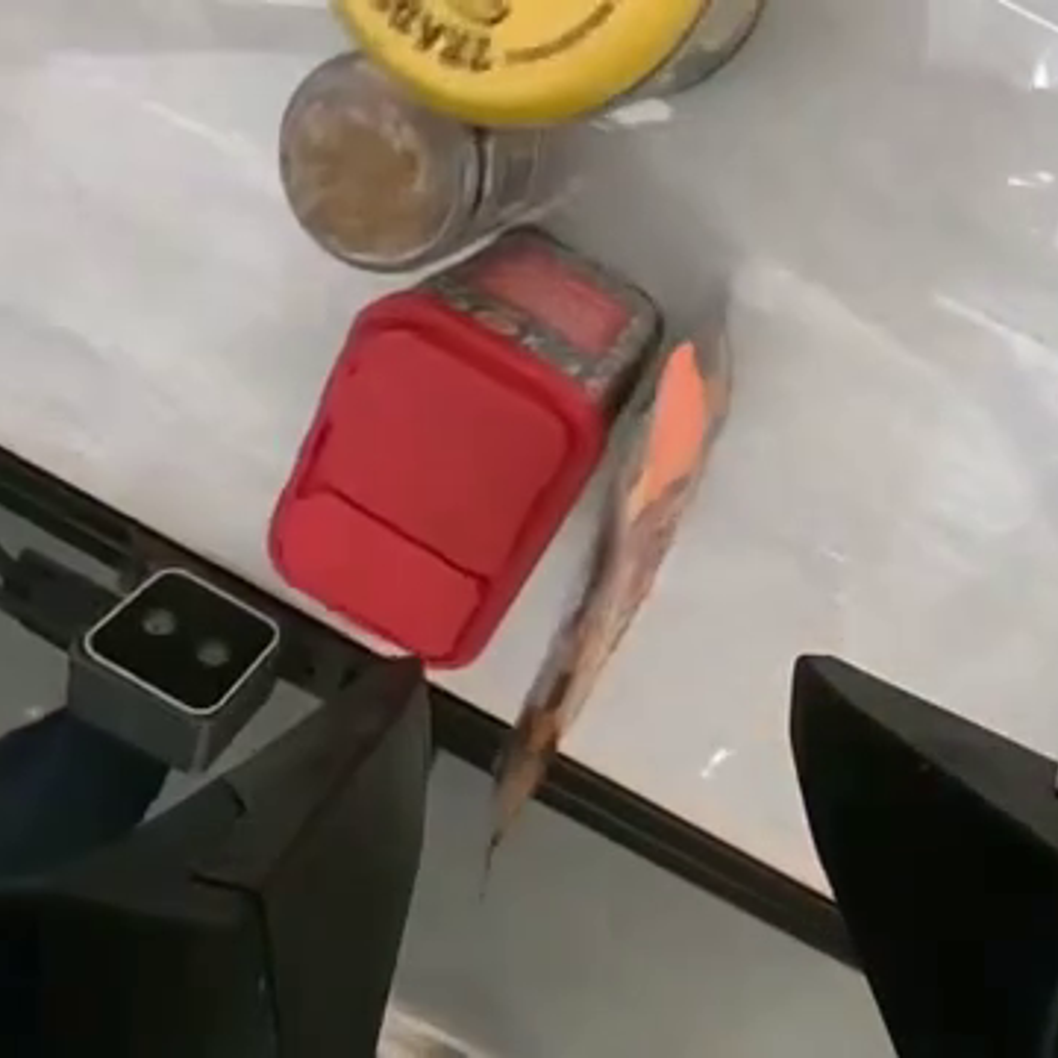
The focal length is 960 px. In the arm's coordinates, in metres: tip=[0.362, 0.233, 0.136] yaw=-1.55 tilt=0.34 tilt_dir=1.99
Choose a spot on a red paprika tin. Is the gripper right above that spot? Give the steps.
Red paprika tin: at (454, 442)
Going straight down, the gripper lands at: (757, 349)
Offset right in the picture ≈ -0.043 m
Offset up in the picture ≈ 0.004 m
Picture right, in the arm's axes = (cos(yaw), sin(yaw)) = (cos(-1.55), sin(-1.55)) = (0.021, -1.000)
Picture up, in the arm's axes = (-sin(yaw), cos(yaw)) = (1.000, 0.021)
Move = offset right * picture right + offset up * picture up = -0.043 * (0.021, -1.000) + 0.004 * (1.000, 0.021) = (0.003, 0.043) m
Goal = tip + move = (0.362, 0.233) + (0.003, 0.043) = (0.365, 0.276) m
Distance to move = sqrt(0.003^2 + 0.043^2) = 0.043 m
Lined up (within 0.02 m)? 0.043 >= 0.02, so no
